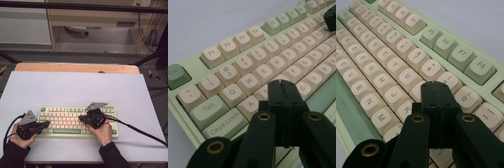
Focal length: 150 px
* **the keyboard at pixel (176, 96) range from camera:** 13 cm
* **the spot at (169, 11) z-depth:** 26 cm
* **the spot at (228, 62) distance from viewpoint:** 15 cm
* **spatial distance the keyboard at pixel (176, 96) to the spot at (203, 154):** 9 cm
